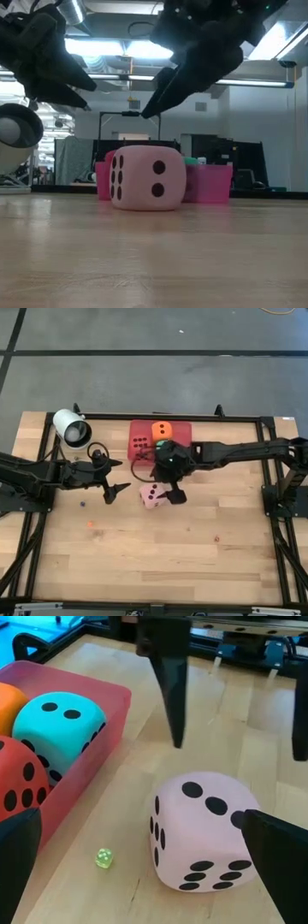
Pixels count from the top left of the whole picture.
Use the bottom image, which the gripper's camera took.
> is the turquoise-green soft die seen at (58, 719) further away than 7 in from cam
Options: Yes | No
Yes
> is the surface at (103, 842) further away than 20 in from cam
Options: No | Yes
No
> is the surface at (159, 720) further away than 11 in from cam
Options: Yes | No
Yes
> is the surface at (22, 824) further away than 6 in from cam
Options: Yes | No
No
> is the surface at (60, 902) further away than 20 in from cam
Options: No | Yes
No
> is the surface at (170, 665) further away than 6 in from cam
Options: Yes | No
Yes
